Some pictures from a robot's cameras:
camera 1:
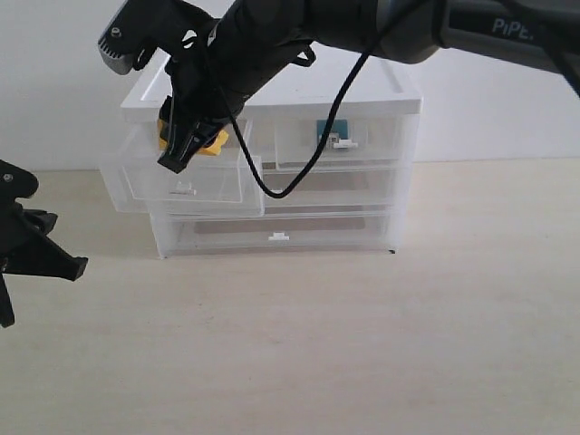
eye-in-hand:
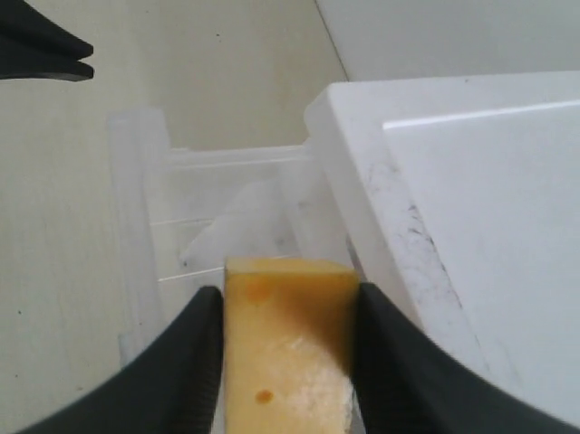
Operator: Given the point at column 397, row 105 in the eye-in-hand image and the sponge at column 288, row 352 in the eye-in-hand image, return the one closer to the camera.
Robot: The sponge at column 288, row 352 in the eye-in-hand image.
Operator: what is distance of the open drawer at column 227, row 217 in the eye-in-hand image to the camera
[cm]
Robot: 38.7 cm.
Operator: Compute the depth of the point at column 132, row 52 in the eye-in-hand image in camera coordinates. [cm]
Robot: 42.1 cm.
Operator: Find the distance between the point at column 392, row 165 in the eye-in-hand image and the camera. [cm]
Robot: 16.8 cm.
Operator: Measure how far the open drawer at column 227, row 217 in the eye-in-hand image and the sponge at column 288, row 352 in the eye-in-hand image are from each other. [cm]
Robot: 28.6 cm.
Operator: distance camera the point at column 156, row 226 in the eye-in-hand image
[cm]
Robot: 36.3 cm.
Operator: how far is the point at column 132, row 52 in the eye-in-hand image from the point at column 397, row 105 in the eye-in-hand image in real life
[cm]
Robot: 32.2 cm.
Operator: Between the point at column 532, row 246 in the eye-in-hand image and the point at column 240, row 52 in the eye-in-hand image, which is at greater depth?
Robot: The point at column 240, row 52 in the eye-in-hand image.
